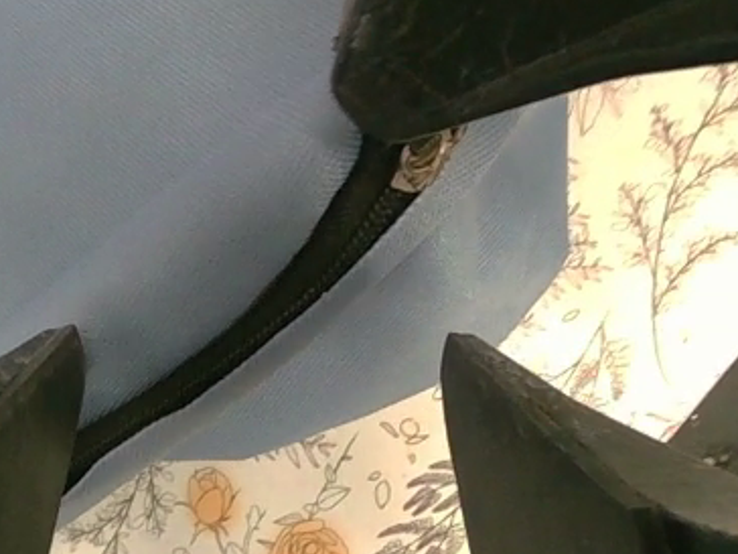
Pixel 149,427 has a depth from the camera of 157 millimetres.
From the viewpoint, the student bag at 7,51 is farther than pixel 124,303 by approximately 48 millimetres.
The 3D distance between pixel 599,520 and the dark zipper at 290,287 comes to 72 millimetres.
